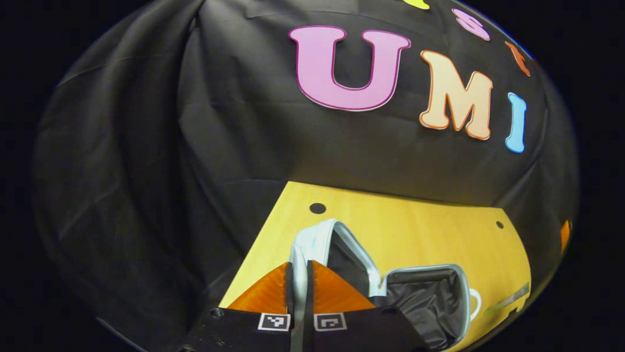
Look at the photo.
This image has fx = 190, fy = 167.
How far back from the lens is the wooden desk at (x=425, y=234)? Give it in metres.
0.492 metres

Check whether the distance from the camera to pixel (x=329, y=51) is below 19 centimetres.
no

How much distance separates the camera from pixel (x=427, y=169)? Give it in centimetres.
57.4 centimetres

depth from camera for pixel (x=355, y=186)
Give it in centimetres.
67.0 centimetres

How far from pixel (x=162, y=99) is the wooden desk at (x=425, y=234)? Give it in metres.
0.957 metres

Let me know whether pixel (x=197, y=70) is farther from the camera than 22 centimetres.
yes

